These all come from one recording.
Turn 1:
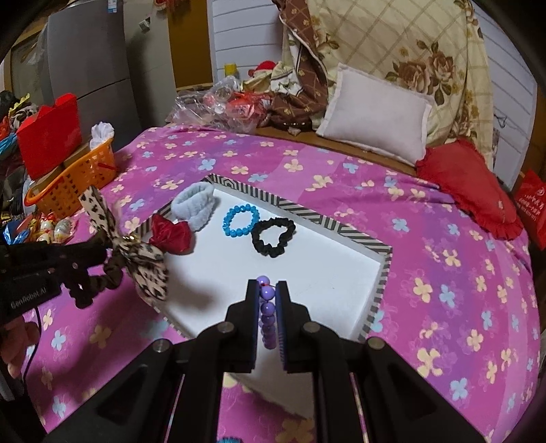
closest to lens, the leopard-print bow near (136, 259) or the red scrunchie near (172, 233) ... The leopard-print bow.
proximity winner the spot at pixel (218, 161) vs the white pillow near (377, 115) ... The spot at pixel (218, 161).
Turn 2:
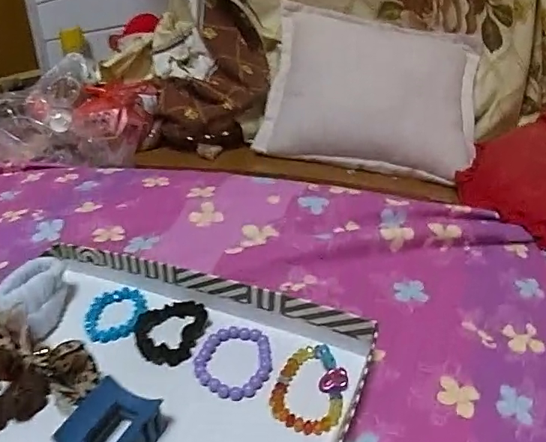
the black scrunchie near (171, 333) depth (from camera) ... 370 mm.
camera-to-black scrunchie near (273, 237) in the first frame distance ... 304 mm.
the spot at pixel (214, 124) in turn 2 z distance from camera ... 863 mm.
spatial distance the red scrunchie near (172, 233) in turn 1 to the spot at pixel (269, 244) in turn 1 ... 141 mm.
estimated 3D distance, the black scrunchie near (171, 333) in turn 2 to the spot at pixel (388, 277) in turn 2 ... 224 mm.
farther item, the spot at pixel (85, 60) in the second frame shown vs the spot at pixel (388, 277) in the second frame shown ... The spot at pixel (85, 60) in the second frame shown.
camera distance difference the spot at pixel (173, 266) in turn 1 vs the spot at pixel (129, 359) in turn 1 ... 96 mm.
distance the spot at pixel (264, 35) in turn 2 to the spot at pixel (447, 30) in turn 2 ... 391 mm.
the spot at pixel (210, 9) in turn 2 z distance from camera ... 871 mm.
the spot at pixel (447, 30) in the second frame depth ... 881 mm.
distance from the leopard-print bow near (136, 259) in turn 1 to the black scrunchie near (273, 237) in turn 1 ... 196 mm.
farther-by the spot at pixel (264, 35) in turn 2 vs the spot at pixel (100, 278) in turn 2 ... 494 mm.
